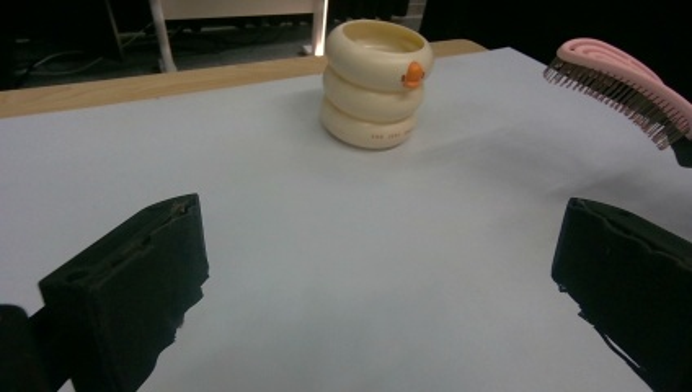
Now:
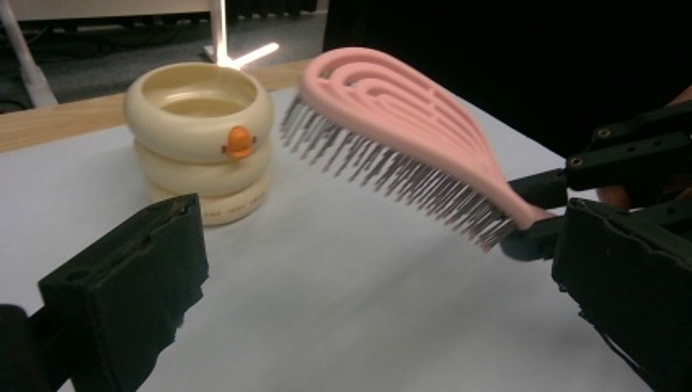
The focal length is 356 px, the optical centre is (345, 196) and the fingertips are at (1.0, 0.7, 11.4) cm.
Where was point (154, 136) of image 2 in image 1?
[350, 63]
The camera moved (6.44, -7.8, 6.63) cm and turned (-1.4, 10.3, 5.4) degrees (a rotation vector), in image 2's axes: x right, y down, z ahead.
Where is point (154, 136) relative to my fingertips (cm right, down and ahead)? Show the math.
Match in image 1: (350, 63)
Lens distortion: small
Without the rotation = (350, 63) rotated by (1.4, -10.3, -5.4) degrees = (272, 54)
Disparity in x = 272 − 154 = 118 px
Pixels from centre = 272 − 345 = -73 px
Depth = (focal length × move right − pixels from centre × move ahead) / disparity = (356 × 6.44 − (-73) × 6.63) / 118 = (2292.64 − (-483.99)) / 118 = 2776.63 / 118 = 23.5 cm
Right of the camera ≈ -12.8 cm
Down from the camera ≈ -4.0 cm
Offset = (right, down, depth) − fingertips = (-12.8, -4.0, 23.5) − (1.0, 0.7, 11.4) = (-13.8, -4.7, 12.1) cm
Between the fingers? no
